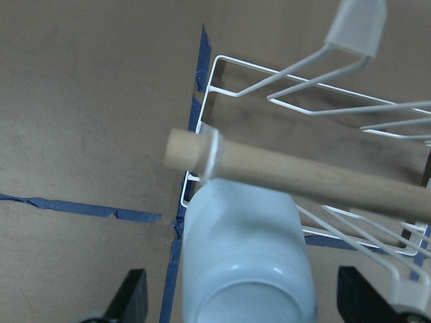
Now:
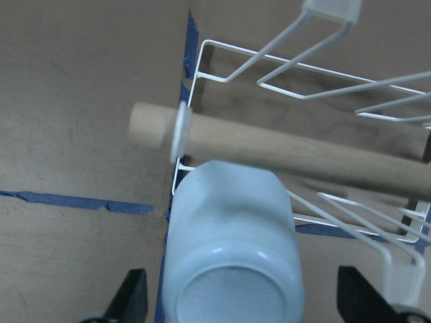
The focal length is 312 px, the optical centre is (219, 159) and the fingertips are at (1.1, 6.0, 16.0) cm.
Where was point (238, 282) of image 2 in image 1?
[256, 296]
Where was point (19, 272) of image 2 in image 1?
[27, 277]
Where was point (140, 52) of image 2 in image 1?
[154, 64]
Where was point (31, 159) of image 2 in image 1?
[43, 166]
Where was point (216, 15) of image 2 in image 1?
[230, 31]
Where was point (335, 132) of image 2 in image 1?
[340, 147]
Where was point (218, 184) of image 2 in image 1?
[234, 200]
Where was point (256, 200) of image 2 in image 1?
[271, 217]
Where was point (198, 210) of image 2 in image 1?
[216, 226]
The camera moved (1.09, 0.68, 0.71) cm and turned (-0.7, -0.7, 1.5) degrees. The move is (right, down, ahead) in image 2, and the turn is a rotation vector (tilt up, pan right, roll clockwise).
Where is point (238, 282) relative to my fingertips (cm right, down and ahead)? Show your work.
In image 1: (256, 296)
Lens distortion: small
Without the rotation = (256, 296) rotated by (0.7, 0.7, -1.5) degrees = (263, 291)
Shift in x = 263 - 238 = 25 px
Pixels from centre = 263 - 219 = 44 px
Depth = (focal length * move right - pixels from centre * move ahead) / shift = (312 * 1.09 - 44 * 0.71) / 25 = (340.08 - 31.24) / 25 = 308.84 / 25 = 12.4 cm
Right of the camera = (x - centre x) * depth / focal length = (238 - 219) * 12.4 / 312 = 0.8 cm
Down from the camera = (y - centre y) * depth / focal length = (282 - 159) * 12.4 / 312 = 4.9 cm
From the fingertips = (right, down, depth) - fingertips = (0.8, 4.9, 12.4) - (1.1, 6.0, 16.0) = (-0.3, -1.1, -3.6) cm
Would closing now pinch that exact spot? maybe
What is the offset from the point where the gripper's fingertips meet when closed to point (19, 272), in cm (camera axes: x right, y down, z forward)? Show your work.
In image 1: (27, 277)
Lens distortion: small
Without the rotation = (27, 277) rotated by (0.7, 0.7, -1.5) degrees = (36, 277)
Shift in x = 36 - 19 = 17 px
Pixels from centre = 36 - 219 = -183 px
Depth = (focal length * move right - pixels from centre * move ahead) / shift = (312 * 1.09 - (-183) * 0.71) / 17 = (340.08 - (-129.93)) / 17 = 470.01 / 17 = 27.6 cm
Right of the camera = (x - centre x) * depth / focal length = (19 - 219) * 27.6 / 312 = -17.7 cm
Down from the camera = (y - centre y) * depth / focal length = (272 - 159) * 27.6 / 312 = 10.0 cm
From the fingertips = (right, down, depth) - fingertips = (-17.7, 10.0, 27.6) - (1.1, 6.0, 16.0) = (-18.8, 4.0, 11.6) cm
Would closing now pinch that exact spot? no
